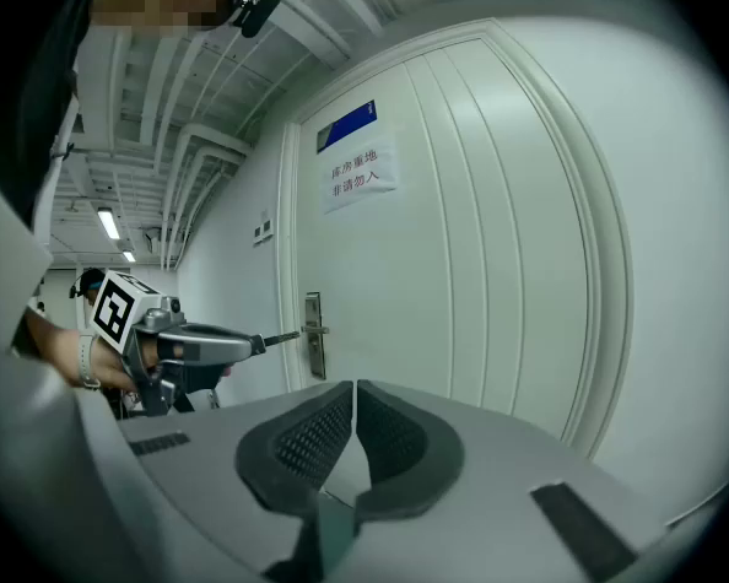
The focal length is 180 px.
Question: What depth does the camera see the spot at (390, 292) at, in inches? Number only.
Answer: 20.3

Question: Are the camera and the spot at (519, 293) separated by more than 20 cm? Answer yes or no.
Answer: yes

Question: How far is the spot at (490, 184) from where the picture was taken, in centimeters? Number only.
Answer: 36.0

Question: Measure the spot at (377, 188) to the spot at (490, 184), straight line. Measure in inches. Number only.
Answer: 12.3

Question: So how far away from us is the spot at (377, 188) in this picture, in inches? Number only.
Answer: 20.7

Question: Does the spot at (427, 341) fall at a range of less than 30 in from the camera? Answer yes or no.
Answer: yes

